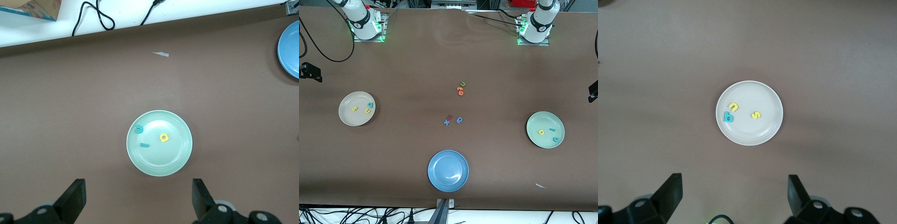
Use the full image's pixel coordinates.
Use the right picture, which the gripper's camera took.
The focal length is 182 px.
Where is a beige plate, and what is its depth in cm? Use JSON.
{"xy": [752, 133], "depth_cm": 56.8}
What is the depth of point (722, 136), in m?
0.580
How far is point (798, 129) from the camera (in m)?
0.565
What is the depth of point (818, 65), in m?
0.518
